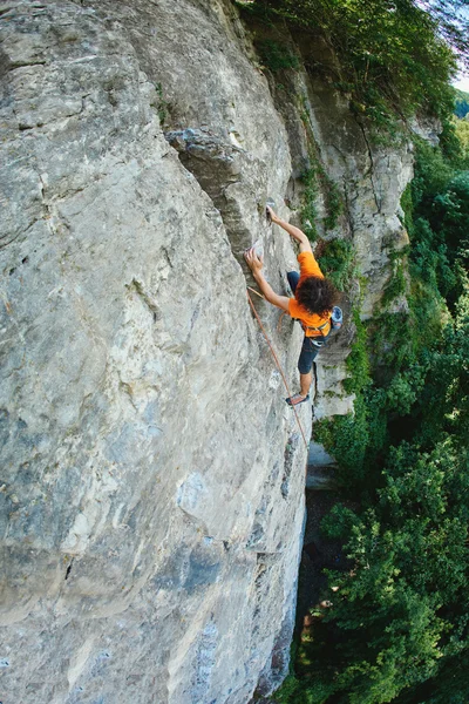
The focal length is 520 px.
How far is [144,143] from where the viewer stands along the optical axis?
182 inches

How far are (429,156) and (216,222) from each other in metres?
10.7

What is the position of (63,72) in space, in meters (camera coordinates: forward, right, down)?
(4.20, -1.37, -2.24)

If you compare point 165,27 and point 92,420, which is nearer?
point 92,420

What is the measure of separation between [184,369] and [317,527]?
9.61 m

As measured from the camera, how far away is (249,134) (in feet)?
24.5

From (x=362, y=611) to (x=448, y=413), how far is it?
4910 millimetres

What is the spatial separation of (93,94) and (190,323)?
2.07m

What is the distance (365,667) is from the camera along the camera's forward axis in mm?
9680

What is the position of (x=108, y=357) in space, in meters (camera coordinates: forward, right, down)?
(4.22, -1.02, 0.04)

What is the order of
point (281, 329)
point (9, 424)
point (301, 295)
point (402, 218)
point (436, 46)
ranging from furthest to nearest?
point (402, 218) → point (436, 46) → point (281, 329) → point (301, 295) → point (9, 424)

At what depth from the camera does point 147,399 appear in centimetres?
454

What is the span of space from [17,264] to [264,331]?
3263 mm

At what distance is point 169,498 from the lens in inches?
199

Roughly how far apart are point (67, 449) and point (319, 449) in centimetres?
906

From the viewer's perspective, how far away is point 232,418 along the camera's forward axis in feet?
19.6

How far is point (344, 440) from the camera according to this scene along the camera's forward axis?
40.0 ft

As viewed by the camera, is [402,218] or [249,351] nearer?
[249,351]

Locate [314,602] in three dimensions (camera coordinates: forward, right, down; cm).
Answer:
(1228, 188, 587)

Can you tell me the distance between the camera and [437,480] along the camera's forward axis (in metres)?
10.8

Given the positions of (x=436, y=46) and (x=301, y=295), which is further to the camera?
(x=436, y=46)

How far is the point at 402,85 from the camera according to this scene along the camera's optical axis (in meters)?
11.5

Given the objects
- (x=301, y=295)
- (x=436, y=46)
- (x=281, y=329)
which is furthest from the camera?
(x=436, y=46)
